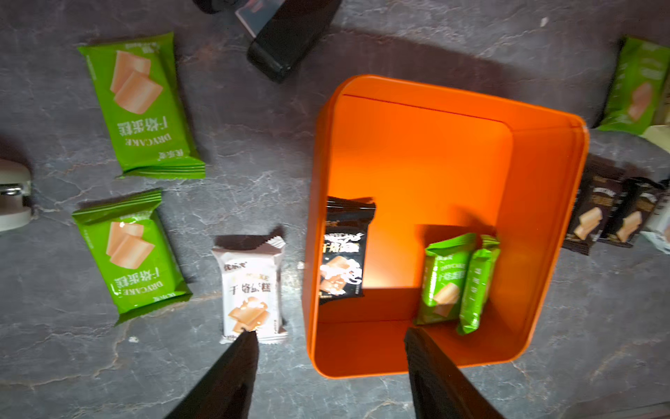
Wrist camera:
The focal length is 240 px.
Input: Coming at the green packet at (131, 67) from the side opposite the white packet at (250, 268): is that the right or left in the camera image?
Output: left
Input: If the camera had to face the box at (464, 162) squarely, which way would it rotate, left or right?
Output: right
Input: Which direction word would guide someone correctly about where the black packet at (350, 215) is relative to the green packet at (131, 67), right or left?
Output: right
Input: If this photo were placed immediately to the right of another photo, would the box at (464, 162) be closer to the join than to this photo's outer edge?
Output: no
